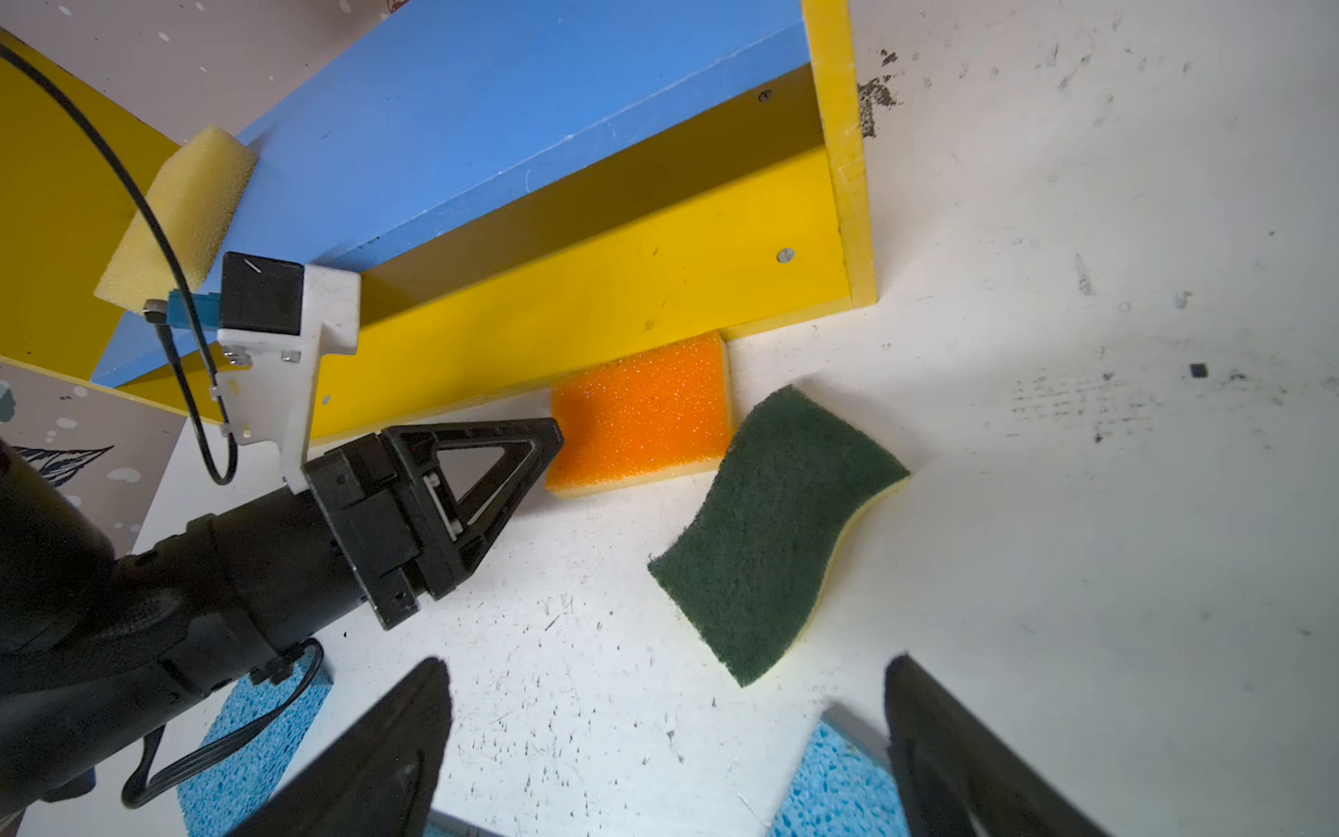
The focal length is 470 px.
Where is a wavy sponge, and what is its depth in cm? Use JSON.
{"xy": [202, 178], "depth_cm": 29.9}
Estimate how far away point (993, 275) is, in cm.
22.7
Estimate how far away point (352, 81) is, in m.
0.30
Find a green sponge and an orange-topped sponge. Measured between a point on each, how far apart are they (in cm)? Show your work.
Green sponge: pixel (741, 570), depth ≈ 20.9 cm
Orange-topped sponge: pixel (644, 416), depth ≈ 26.4 cm
Gap in the image plane ≈ 7.8 cm
Depth gap = 26.4 - 20.9 = 5.5 cm
Straight-line distance = √(gap in the image plane² + depth gap²) = √(7.8² + 5.5²) = 9.5 cm
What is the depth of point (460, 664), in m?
0.28
